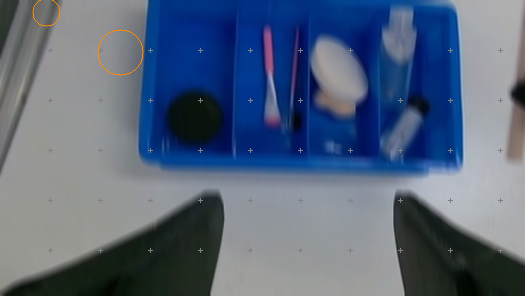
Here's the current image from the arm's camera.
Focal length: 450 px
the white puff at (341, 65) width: 9 cm
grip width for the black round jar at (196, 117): 6 cm
